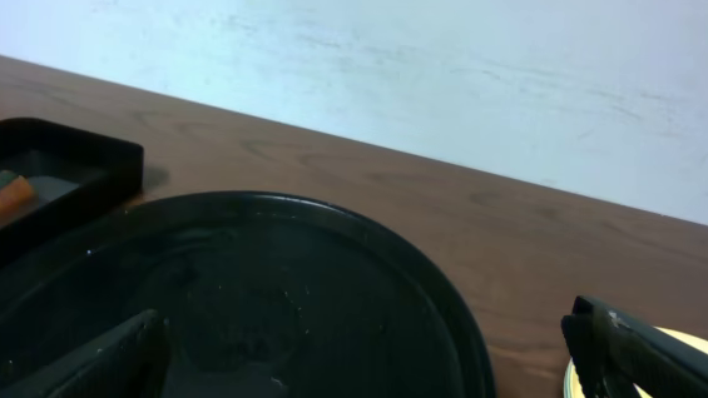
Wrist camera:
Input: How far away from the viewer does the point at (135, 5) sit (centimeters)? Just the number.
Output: 63.4
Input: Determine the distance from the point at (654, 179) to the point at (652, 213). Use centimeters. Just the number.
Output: 4.5
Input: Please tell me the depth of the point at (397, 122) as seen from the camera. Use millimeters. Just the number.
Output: 594
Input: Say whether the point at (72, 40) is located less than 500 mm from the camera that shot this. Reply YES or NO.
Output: NO
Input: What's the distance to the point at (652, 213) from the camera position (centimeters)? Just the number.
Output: 51.7
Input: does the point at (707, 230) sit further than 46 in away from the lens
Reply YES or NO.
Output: NO
